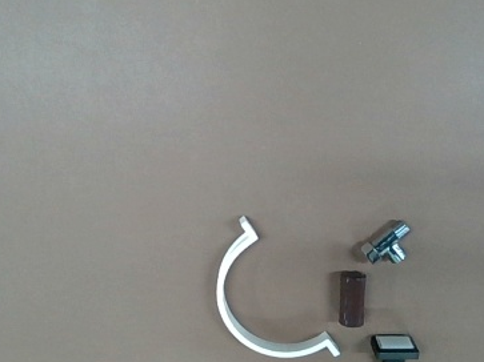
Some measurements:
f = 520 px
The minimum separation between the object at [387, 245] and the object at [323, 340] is 95mm.
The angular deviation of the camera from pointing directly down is 8 deg.
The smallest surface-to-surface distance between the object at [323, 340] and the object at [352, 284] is 21mm.
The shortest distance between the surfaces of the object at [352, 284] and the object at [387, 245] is 17mm.
